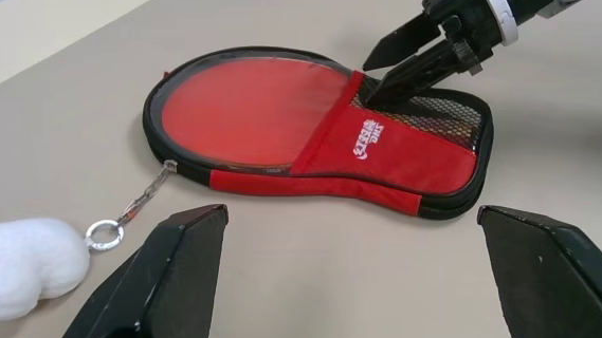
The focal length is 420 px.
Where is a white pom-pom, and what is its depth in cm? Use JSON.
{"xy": [35, 258], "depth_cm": 20.6}
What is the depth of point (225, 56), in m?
0.399
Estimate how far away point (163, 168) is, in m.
0.302
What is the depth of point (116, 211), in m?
0.279
